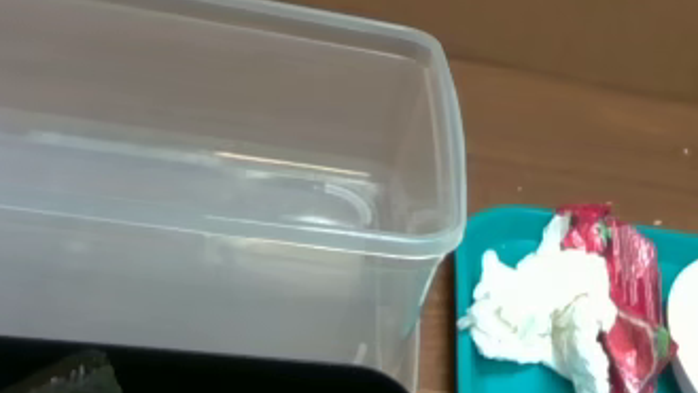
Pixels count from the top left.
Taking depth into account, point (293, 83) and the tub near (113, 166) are 11 cm apart.
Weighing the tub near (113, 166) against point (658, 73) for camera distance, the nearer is the tub near (113, 166).
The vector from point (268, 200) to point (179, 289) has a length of 8 cm.
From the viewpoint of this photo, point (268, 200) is 40 cm away.
